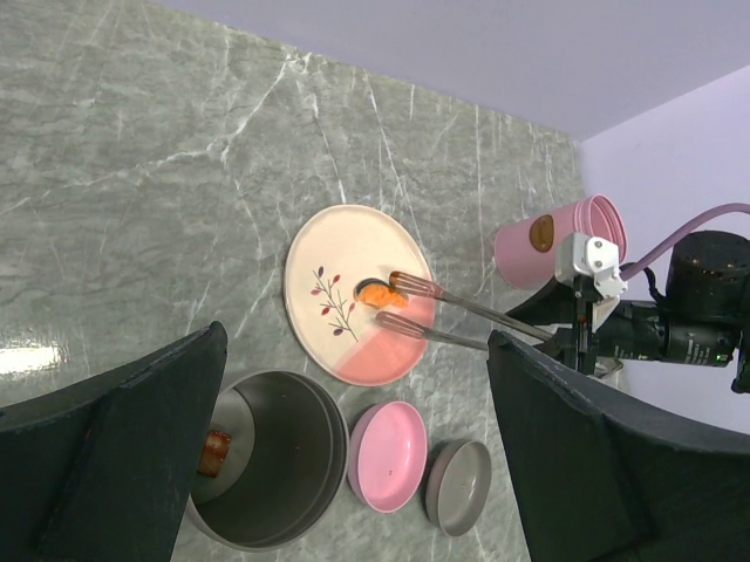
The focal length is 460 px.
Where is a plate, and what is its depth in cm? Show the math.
Location: (349, 245)
Opposite edges: (350, 382), (362, 206)
Apparent span = √((362 − 350)² + (382 − 206)²) = 176 px
Physical span ≈ 20.7 cm
Distance = focal length × physical span / apparent span = 460 × 20.7 / 176 = 54.1 cm
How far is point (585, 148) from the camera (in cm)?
100.7
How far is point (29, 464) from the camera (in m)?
0.07
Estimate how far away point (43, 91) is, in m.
0.37
